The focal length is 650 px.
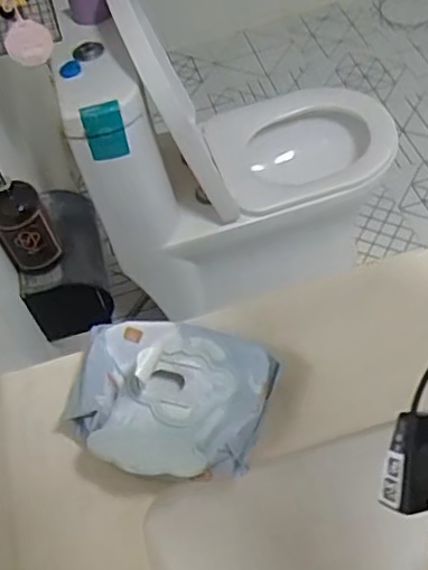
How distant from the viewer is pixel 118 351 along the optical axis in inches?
24.78

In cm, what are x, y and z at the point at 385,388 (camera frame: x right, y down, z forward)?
(16.0, 9.6, 59.9)

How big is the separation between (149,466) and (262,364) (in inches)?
5.30

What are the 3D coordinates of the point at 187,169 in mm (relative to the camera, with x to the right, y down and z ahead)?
(-60, -266, 1525)

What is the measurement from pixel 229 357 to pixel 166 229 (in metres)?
0.863

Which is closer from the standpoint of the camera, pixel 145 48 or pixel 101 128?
pixel 101 128

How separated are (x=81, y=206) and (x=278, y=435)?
665 millimetres

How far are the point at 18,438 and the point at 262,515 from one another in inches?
9.33

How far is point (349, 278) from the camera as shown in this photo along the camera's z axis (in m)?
0.686

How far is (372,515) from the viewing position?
597 millimetres

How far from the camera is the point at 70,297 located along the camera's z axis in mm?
997

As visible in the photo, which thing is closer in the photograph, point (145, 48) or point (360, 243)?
point (145, 48)

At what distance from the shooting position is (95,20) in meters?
1.381

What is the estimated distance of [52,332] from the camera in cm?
105.0

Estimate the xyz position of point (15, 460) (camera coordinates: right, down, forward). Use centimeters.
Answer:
(-17.6, 15.6, 57.6)

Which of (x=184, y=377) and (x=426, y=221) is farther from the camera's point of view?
(x=426, y=221)

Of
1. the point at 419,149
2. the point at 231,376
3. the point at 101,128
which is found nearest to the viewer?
the point at 231,376

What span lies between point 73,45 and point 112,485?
0.977m

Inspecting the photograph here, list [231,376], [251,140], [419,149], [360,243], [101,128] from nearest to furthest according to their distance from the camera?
[231,376], [101,128], [251,140], [360,243], [419,149]

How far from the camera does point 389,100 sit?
237.9 cm

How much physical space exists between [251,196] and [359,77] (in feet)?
4.180

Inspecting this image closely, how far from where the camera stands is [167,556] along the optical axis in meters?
0.581

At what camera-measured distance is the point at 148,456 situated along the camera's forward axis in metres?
0.543
